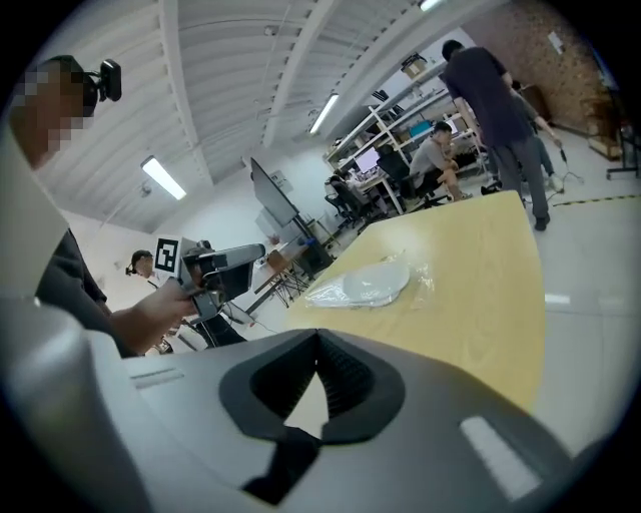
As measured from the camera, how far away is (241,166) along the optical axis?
9.927ft

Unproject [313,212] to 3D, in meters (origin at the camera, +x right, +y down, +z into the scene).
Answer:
(-0.131, -1.018, 3.553)

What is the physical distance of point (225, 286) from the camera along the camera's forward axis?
0.238 metres

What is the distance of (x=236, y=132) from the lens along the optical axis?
2069mm

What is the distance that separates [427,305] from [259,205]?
3.518 meters

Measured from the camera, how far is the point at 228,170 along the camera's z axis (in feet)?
9.476

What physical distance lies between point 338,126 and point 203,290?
16.186 feet

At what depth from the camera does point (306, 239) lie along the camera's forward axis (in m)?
2.151

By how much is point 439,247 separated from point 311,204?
3485 mm

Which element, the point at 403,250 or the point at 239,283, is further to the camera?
the point at 403,250

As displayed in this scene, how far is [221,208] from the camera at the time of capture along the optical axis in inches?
110.81

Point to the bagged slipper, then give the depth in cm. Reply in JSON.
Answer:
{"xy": [377, 284], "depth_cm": 32.2}

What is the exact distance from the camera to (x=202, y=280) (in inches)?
7.84

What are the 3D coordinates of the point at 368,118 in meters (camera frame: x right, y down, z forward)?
(0.968, -2.719, 2.328)

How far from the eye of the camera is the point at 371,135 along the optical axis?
10.473 feet

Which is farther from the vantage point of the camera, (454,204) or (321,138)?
(321,138)

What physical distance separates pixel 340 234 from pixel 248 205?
2220mm

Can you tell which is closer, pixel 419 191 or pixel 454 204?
pixel 454 204
